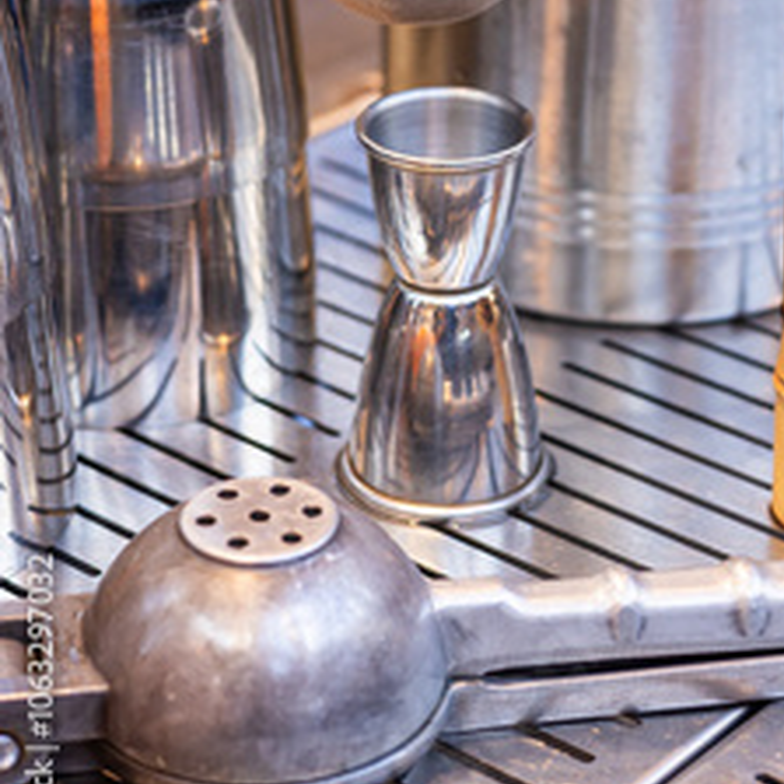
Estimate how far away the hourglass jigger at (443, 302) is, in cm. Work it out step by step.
Endpoints: (443, 86), (443, 518)
Real size: about 15.4 cm
Apparent size = 518 - 86 = 432 px
Focal length: about 2370 px
Distance = focal length * real size / apparent size = 2370 * 15.4 / 432 = 84.5 cm
